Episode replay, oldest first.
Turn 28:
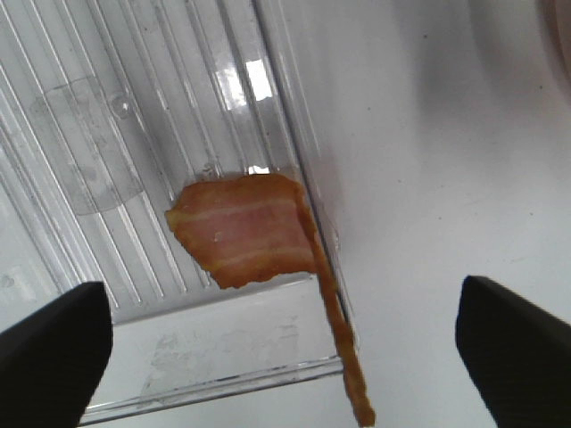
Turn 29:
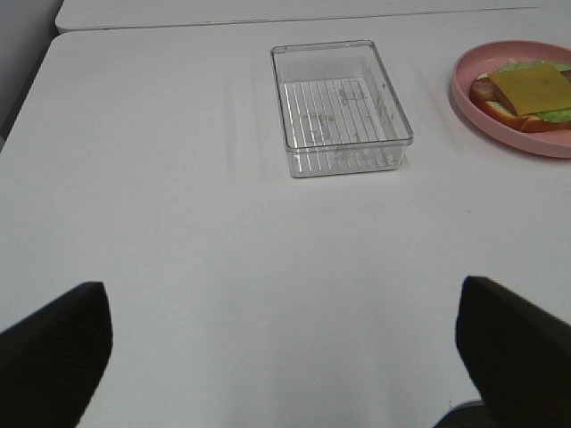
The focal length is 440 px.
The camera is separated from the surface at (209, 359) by 35.4 cm.
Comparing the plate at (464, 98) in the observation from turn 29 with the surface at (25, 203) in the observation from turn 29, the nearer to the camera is the surface at (25, 203) in the observation from turn 29.
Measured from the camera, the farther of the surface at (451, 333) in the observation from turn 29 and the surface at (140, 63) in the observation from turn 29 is the surface at (140, 63) in the observation from turn 29.
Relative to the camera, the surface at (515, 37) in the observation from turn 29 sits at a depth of 65.9 cm.
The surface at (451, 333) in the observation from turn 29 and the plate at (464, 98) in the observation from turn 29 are 29.2 cm apart.
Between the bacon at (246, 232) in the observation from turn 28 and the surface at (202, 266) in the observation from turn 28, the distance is 2.6 cm.
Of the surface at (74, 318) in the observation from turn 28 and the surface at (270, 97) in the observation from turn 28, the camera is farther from the surface at (270, 97) in the observation from turn 28.
